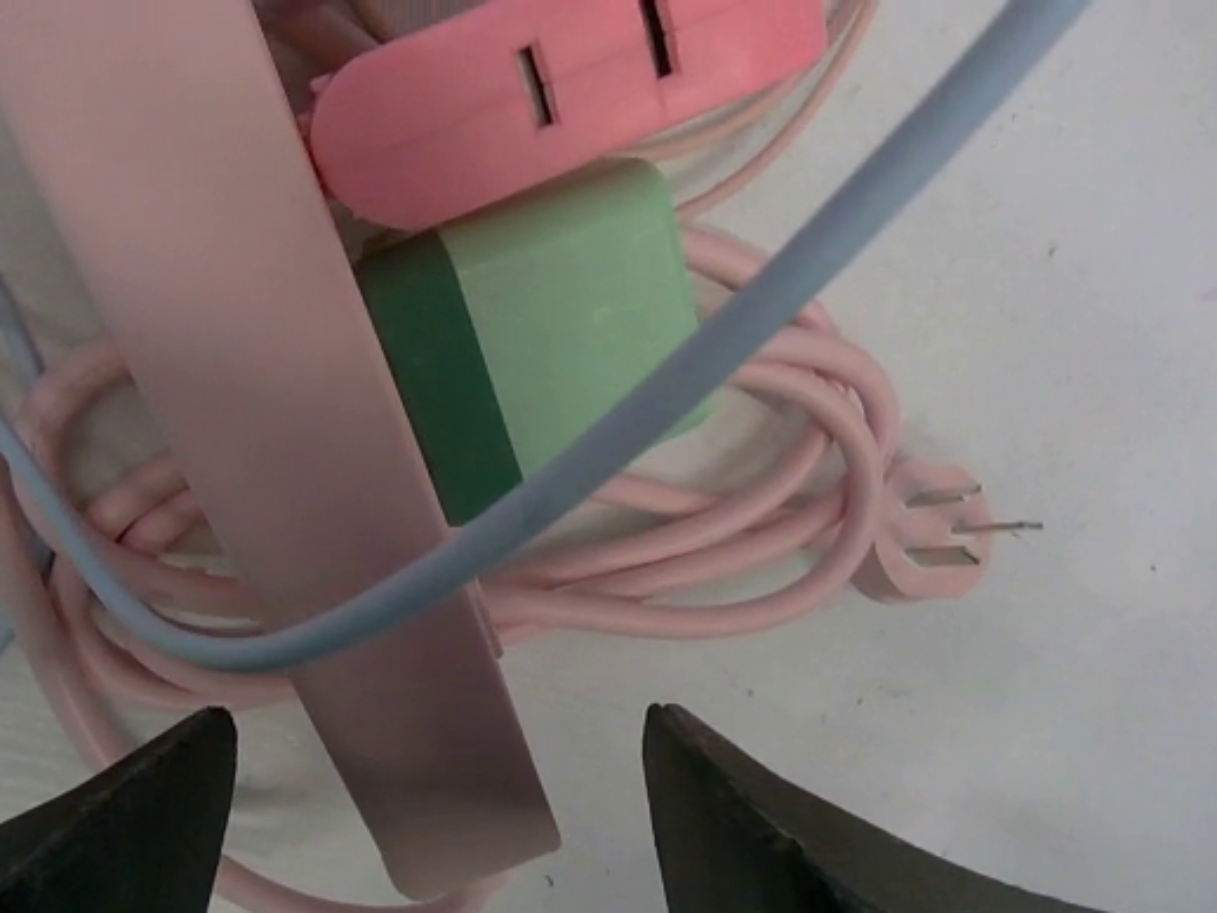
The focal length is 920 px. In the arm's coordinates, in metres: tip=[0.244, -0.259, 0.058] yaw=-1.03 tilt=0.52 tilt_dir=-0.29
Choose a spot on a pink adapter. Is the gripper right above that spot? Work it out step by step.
Pink adapter: at (535, 88)
Going straight down, the gripper lands at: (440, 723)
Offset right in the picture: about 0.003 m
Offset up in the picture: about 0.092 m
Picture right, in the arm's axes = (cos(yaw), sin(yaw)) = (cos(-1.03), sin(-1.03)) = (0.515, -0.857)
Picture up, in the arm's axes = (-sin(yaw), cos(yaw)) = (0.857, 0.515)
Move = offset right * picture right + offset up * picture up = 0.003 * (0.515, -0.857) + 0.092 * (0.857, 0.515) = (0.080, 0.045) m
New position = tip + move = (0.244, -0.259) + (0.080, 0.045) = (0.324, -0.214) m
Length of the move = sqrt(0.080^2 + 0.045^2) = 0.092 m
Lined up (within 0.02 m)? 0.092 >= 0.02, so no
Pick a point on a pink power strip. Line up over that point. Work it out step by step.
Pink power strip: at (149, 116)
Going straight down, the gripper lands at: (440, 723)
Offset right in the picture: about -0.032 m
Offset up in the picture: about 0.089 m
Picture right, in the arm's axes = (cos(yaw), sin(yaw)) = (cos(-1.03), sin(-1.03)) = (0.515, -0.857)
Picture up, in the arm's axes = (-sin(yaw), cos(yaw)) = (0.857, 0.515)
Move = offset right * picture right + offset up * picture up = -0.032 * (0.515, -0.857) + 0.089 * (0.857, 0.515) = (0.060, 0.073) m
New position = tip + move = (0.244, -0.259) + (0.060, 0.073) = (0.304, -0.186) m
Length of the move = sqrt(0.060^2 + 0.073^2) = 0.094 m
Lined up to begin with (within 0.02 m)? 0.094 >= 0.02, so no
